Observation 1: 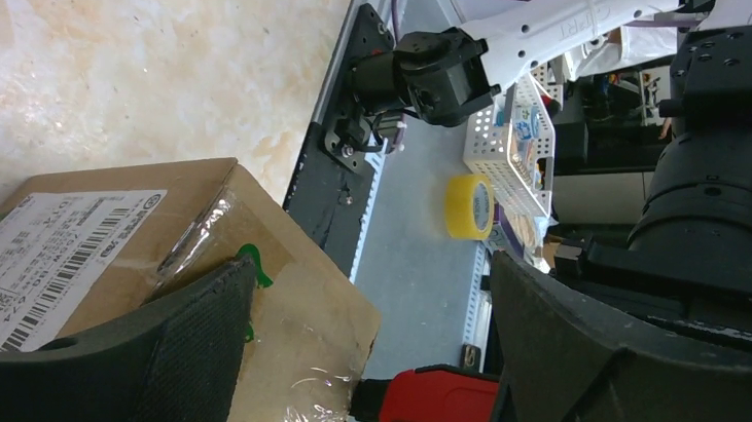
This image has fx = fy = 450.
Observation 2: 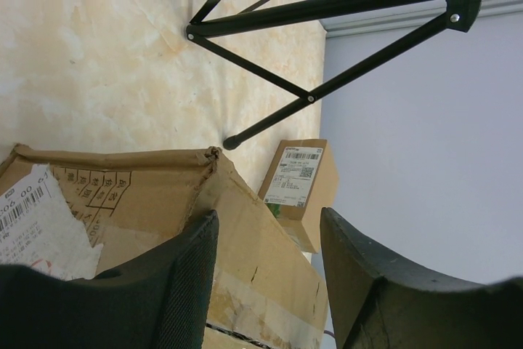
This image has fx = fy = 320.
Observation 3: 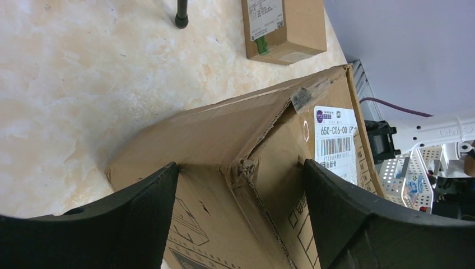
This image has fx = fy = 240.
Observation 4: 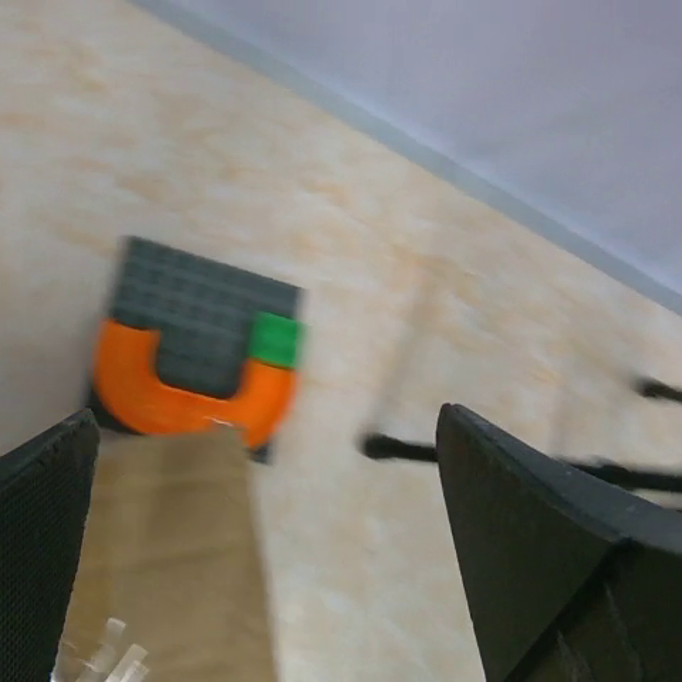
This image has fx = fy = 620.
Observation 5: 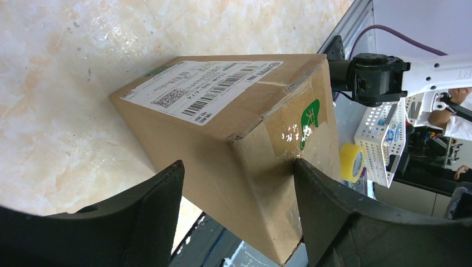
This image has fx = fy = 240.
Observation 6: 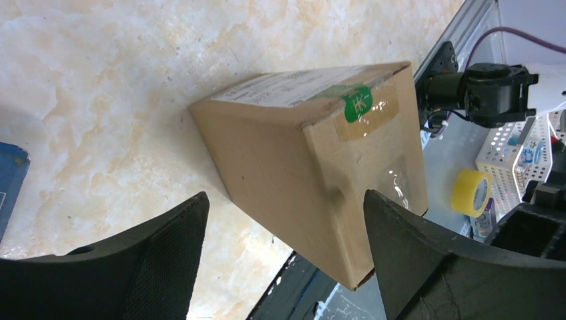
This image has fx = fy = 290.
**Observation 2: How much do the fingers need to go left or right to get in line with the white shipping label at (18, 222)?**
145 mm left

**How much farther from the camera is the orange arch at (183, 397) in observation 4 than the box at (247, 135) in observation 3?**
252 mm

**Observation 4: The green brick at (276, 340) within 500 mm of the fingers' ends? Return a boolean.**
True

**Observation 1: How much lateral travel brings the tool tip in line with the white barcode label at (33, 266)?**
135 mm left

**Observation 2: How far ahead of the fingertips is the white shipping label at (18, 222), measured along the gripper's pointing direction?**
About 13 mm

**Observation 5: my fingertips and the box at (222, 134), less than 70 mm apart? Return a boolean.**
True

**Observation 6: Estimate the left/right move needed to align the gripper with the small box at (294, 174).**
4 mm right

